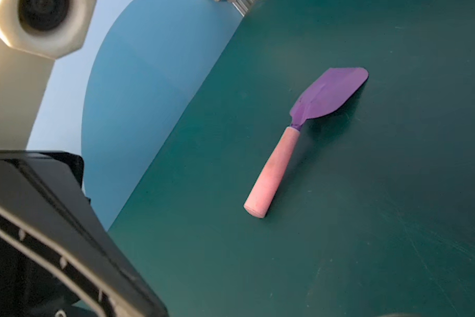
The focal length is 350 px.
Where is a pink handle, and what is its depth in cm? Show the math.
Location: (258, 201)
Edge pixels: (252, 215), (295, 128)
Span in pixels = √((295 − 252)² + (215 − 128)²) = 97 px
Physical span ≈ 10.3 cm
Distance from the camera = focal length × physical span ÷ span in pixels = 350 × 10.3 ÷ 97 = 37.2 cm
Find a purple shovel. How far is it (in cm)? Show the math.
Location: (339, 83)
Edge pixels: (244, 206), (348, 68)
Span in pixels = √((348 − 244)² + (206 − 68)²) = 173 px
Physical span ≈ 19.6 cm
Distance from the camera = focal length × physical span ÷ span in pixels = 350 × 19.6 ÷ 173 = 39.7 cm
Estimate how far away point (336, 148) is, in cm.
37.4
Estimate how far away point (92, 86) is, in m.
0.670
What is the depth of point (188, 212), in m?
0.517
